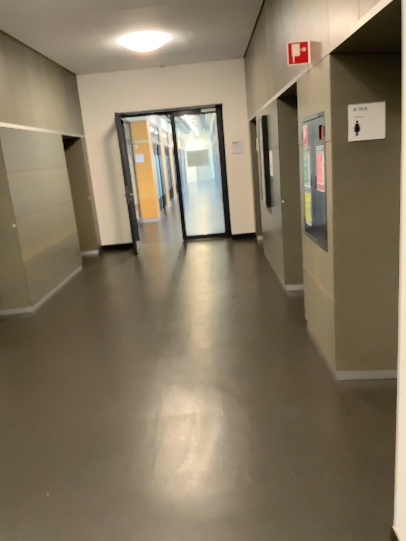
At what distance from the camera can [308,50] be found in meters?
2.93

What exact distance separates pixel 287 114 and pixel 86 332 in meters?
2.97

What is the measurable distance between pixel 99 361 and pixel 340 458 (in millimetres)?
2112

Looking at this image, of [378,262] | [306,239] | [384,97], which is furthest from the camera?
[306,239]

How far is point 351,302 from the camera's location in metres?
2.99

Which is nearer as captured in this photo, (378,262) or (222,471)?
(222,471)

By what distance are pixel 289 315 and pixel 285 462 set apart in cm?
221

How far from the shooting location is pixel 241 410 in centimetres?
288

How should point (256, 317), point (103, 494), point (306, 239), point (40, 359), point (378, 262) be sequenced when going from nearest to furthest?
1. point (103, 494)
2. point (378, 262)
3. point (306, 239)
4. point (40, 359)
5. point (256, 317)

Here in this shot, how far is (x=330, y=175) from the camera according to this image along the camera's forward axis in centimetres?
282

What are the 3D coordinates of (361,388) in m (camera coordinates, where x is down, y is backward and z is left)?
(0.82, -3.00, -1.05)

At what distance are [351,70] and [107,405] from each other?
102 inches

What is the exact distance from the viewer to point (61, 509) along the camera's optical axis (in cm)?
218

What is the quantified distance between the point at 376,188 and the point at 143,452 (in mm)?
2074

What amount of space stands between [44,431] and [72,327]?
72.1 inches

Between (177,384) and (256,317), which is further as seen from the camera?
(256,317)

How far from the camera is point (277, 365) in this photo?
11.2ft

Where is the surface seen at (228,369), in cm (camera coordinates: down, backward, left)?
(79, -342, -20)

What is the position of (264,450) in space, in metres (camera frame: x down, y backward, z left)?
(1.00, -2.46, -0.34)

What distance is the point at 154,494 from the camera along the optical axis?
7.27 ft

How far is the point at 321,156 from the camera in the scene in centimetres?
317

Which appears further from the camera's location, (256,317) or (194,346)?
(256,317)

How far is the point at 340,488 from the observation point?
2143mm
